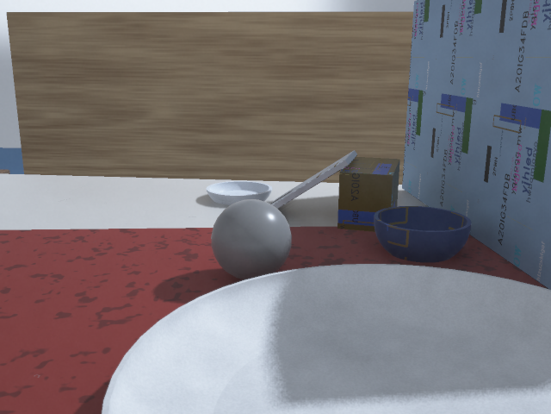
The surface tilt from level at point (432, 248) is 71°.
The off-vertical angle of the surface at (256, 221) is 43°.
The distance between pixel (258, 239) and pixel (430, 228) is 12.9cm.
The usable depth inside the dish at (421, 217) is 1.6cm.
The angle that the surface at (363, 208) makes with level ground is 90°.
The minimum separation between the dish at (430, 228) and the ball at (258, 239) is 5.7cm.
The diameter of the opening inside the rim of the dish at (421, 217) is 4.9cm.
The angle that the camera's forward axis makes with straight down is 75°.
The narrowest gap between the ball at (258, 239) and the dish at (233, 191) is 12.2cm.
